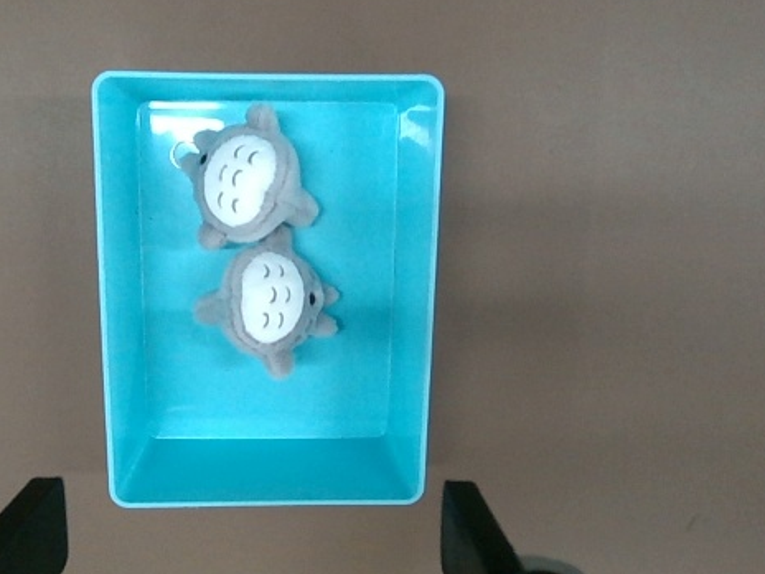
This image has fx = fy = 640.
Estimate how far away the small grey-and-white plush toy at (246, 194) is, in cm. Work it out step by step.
Real size ≈ 8.6 cm
Opposite edges: (221, 130), (263, 236)
Size in the image = √((263 − 221)² + (236 − 130)²) = 114 px
Depth = focal length × real size / size in the image = 640 × 8.6 / 114 = 48.3 cm
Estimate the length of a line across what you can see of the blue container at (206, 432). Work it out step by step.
Real size ≈ 24.4 cm
Opposite edges: (101, 288), (432, 288)
Size in the image = 432 − 101 = 331 px
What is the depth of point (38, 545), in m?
0.14
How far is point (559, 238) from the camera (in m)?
0.57
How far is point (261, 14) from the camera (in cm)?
52.3
